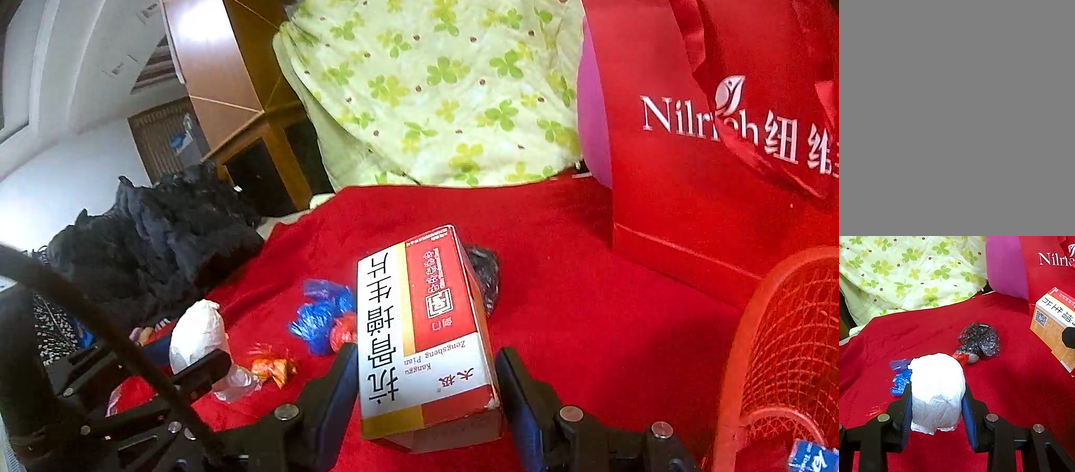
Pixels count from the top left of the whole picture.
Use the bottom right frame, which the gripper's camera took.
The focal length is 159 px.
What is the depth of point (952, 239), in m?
0.79
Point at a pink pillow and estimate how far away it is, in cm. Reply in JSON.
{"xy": [1005, 265], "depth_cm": 49.2}
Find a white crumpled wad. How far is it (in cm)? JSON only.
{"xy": [937, 392], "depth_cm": 9.9}
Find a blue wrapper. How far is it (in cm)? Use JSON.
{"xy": [899, 379], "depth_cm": 34.1}
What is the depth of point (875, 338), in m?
0.63
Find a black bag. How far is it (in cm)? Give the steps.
Location: (979, 341)
Endpoints: (958, 336), (999, 342)
Apparent size = √((999 − 958)² + (342 − 336)²) = 41 px
Physical size ≈ 9.8 cm
Depth = focal length × physical size ÷ apparent size = 159 × 9.8 ÷ 41 = 38.0 cm
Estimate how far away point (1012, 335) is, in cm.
38.3
